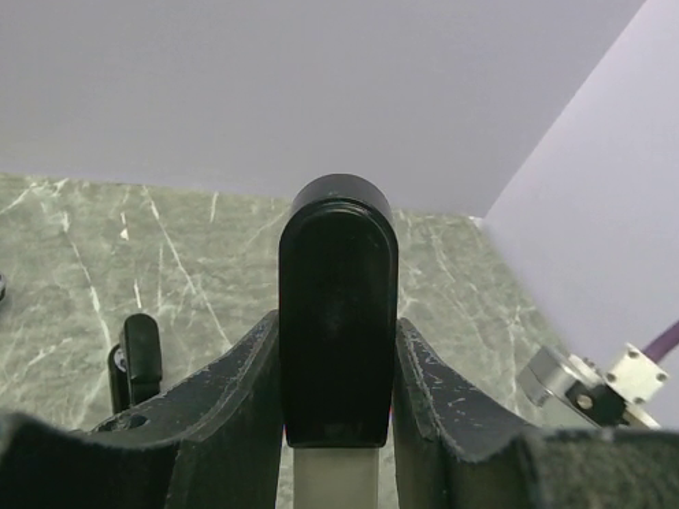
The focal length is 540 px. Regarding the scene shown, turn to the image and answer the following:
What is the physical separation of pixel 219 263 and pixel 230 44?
0.243 metres

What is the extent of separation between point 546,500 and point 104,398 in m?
0.488

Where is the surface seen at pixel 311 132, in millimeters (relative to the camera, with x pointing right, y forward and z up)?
(-36, 715, 162)

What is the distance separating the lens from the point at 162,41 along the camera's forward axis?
56.2 cm

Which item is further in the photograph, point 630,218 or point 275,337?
point 630,218

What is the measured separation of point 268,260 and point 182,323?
0.153m

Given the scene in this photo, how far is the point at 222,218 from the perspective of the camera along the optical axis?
27.21 inches

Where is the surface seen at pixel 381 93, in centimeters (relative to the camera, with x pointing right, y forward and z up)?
(5.6, 71.0, 21.2)

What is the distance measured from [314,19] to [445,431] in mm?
603

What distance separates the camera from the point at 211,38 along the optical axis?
22.70 inches

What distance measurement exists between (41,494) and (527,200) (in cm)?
94.7

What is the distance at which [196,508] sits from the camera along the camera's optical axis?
63mm

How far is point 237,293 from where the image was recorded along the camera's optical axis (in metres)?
0.609

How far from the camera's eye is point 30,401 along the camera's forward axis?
0.434 m

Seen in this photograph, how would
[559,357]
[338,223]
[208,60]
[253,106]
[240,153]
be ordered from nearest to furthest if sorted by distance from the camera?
[338,223], [559,357], [208,60], [253,106], [240,153]

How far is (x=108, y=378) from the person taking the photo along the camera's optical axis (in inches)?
18.67

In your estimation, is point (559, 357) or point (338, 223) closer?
point (338, 223)

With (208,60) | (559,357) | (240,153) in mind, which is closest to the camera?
(559,357)

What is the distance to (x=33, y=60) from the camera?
0.531m

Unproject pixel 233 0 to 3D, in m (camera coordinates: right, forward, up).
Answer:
(-0.108, 0.556, 0.260)

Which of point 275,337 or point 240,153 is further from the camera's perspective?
point 240,153

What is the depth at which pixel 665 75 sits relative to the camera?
0.717 m

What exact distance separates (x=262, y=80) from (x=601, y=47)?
1.702 ft
